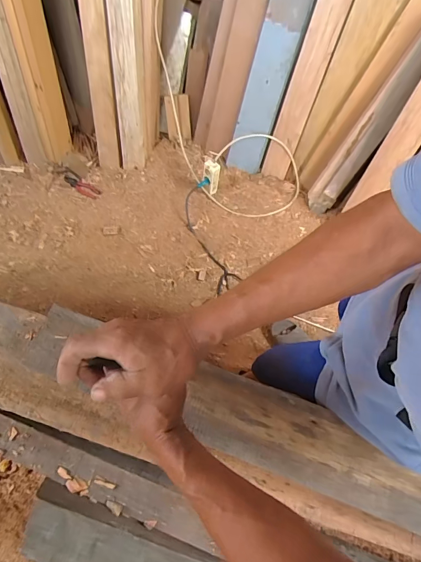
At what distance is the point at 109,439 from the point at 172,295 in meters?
0.797

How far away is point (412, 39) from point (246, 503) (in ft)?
4.647

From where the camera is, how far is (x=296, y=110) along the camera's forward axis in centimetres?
136.5

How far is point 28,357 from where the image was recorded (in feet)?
1.778

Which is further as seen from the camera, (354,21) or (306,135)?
(306,135)

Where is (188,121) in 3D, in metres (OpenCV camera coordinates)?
(-0.097, -0.678, 1.541)

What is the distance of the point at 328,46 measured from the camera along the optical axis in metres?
1.234

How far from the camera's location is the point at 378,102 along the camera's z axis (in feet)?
3.854

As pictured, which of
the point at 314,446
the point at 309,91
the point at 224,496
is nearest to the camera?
the point at 224,496

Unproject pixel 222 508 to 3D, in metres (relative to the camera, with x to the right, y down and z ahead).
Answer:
(0.012, 0.218, 0.325)

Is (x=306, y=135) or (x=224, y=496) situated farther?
(x=306, y=135)

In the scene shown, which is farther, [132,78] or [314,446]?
[132,78]

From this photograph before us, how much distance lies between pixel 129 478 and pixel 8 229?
44.46 inches

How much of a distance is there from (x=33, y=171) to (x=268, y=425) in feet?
4.800

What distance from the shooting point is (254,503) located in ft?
1.102

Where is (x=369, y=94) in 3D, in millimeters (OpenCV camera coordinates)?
(563, -655, 1290)

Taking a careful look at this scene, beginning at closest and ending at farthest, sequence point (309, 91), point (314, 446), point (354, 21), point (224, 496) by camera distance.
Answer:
1. point (224, 496)
2. point (314, 446)
3. point (354, 21)
4. point (309, 91)

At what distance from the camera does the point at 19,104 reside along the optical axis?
1.340m

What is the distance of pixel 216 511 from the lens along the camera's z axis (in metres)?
0.325

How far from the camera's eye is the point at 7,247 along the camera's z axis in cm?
137.5

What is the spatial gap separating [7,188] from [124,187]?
19.13 inches

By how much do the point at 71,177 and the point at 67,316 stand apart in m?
1.083

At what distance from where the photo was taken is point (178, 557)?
2.101ft
